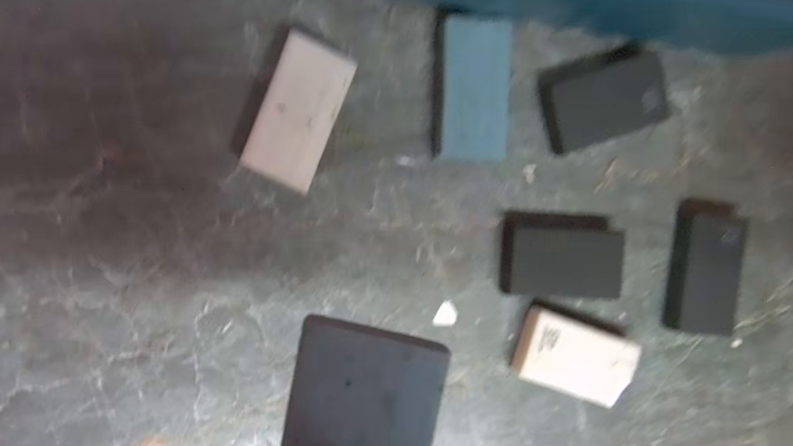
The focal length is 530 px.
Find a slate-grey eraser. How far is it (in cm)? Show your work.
Position in the image: (601, 93)
Endpoints: (544, 115), (663, 78)
Size in pixels = √((663 − 544)² + (115 − 78)²) = 125 px
Real size ≈ 4.6 cm
Distance = focal length × real size / size in pixels = 530 × 4.6 / 125 = 19.5 cm
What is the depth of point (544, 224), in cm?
20.2
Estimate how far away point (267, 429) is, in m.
0.194
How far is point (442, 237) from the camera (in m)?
0.197
